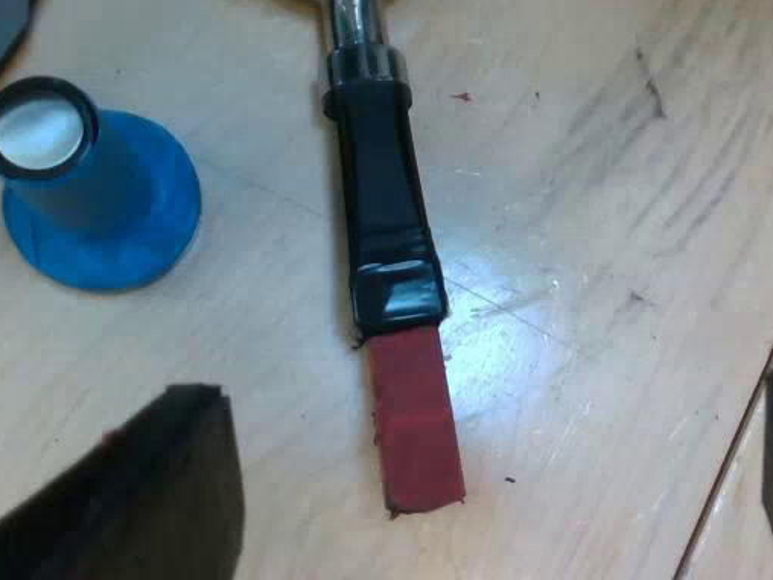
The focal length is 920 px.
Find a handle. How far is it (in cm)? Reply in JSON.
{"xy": [394, 264], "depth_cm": 24.4}
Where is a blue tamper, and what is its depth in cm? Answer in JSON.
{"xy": [99, 183], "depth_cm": 21.0}
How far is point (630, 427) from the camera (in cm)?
27.4
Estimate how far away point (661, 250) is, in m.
0.287
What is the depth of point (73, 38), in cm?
27.0
